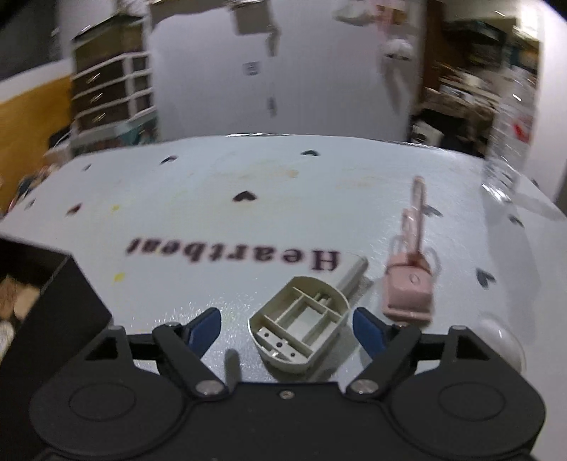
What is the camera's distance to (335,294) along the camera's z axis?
0.15 m

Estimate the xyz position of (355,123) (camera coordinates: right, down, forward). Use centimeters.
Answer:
(26.8, -50.3, 97.7)

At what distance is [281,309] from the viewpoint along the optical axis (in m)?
0.15

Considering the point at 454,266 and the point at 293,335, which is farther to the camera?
the point at 454,266

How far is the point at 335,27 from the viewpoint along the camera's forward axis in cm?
72.9

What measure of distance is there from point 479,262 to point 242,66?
41.46 inches

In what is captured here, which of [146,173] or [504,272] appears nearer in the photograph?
[504,272]

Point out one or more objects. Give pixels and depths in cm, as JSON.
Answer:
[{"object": "beige ribbed plastic shell", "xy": [301, 321], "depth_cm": 15.1}]

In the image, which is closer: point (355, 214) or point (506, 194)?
point (355, 214)

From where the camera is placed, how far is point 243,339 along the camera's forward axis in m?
0.17

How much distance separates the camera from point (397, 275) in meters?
0.19

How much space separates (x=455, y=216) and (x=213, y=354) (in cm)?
30.5

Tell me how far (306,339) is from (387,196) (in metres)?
0.23

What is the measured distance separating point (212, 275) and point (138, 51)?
3.715 feet

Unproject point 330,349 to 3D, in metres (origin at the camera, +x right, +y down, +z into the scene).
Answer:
(0.027, 0.068, 0.162)

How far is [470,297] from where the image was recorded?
0.19 m

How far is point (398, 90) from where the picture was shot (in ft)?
2.82

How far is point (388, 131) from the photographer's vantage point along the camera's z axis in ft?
3.20
